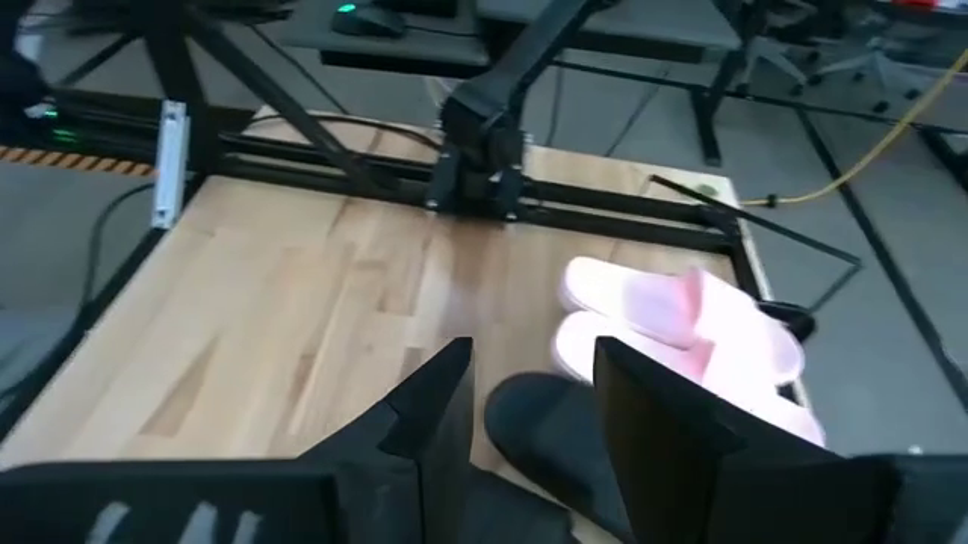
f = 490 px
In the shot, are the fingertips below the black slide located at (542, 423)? No.
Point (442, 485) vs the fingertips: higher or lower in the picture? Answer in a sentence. Point (442, 485) is lower in the picture.
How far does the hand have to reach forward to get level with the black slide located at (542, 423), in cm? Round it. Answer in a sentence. In the pointing direction, the distance still to close between the jaws and the black slide located at (542, 423) is 23 cm.
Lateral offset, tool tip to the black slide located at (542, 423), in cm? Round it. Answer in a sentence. The lateral move that lines the hand up with the black slide located at (542, 423) is 3 cm right.
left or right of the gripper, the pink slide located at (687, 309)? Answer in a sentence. The lateral correction needed for the pink slide located at (687, 309) is to the right.
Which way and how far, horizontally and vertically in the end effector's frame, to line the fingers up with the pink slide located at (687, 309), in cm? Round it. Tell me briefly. You'd move 19 cm right and 15 cm down.
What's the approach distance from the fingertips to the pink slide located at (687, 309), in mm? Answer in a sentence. To be level with the pink slide located at (687, 309), the gripper must still advance 360 mm.
